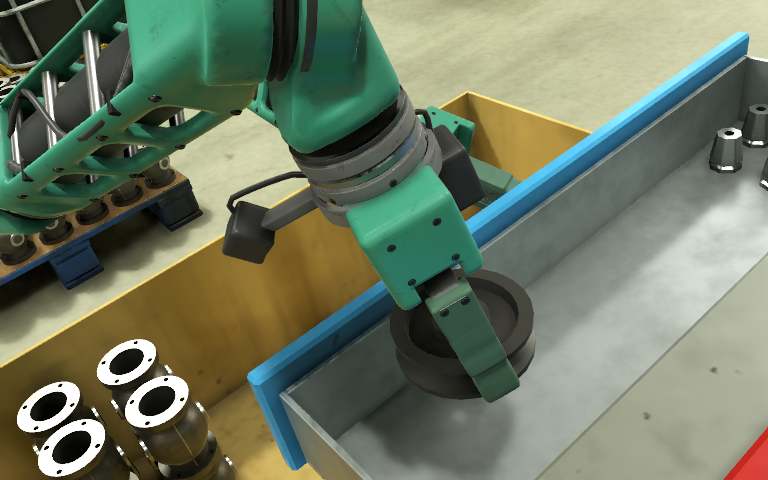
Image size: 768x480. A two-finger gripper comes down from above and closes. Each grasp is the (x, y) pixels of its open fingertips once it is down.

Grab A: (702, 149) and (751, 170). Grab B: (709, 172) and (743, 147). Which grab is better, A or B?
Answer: B

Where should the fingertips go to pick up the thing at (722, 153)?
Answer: [[709, 176], [747, 144]]

